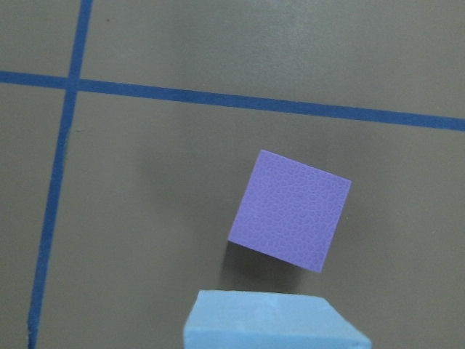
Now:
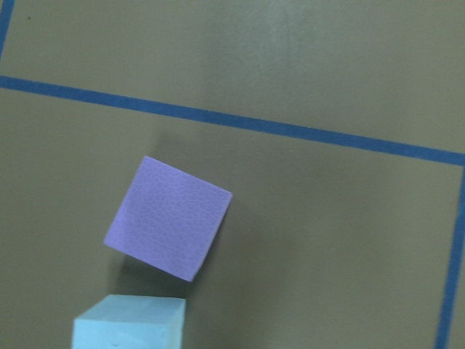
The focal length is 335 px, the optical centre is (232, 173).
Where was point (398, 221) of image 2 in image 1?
out of view
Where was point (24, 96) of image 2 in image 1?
[111, 99]
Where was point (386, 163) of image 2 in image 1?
out of view
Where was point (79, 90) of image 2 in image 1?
[166, 89]
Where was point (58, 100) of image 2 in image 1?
[146, 101]
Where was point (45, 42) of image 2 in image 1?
[126, 43]
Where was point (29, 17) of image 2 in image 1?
[107, 19]
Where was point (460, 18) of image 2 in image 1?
out of view
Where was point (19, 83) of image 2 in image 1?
[104, 86]
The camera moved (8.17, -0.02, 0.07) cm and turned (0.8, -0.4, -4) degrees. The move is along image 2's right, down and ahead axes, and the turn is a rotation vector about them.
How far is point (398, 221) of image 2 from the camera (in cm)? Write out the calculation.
Match in image 1: out of view, so can't triangulate
Depth ~ 28.0 cm
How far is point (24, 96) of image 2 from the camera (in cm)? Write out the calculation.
Match in image 1: (111, 99)
Lens distortion: small
Without the rotation = (111, 99) rotated by (-0.8, 0.4, 4) degrees = (119, 96)
Disparity in x = 119 - 24 = 95 px
Pixels from centre = 119 - 232 = -113 px
Depth = (focal length * move right - pixels from centre * move ahead) / disparity = (335 * 8.17 - (-113) * 0.07) / 95 = (2736.95 - (-7.91)) / 95 = 2744.86 / 95 = 28.9 cm
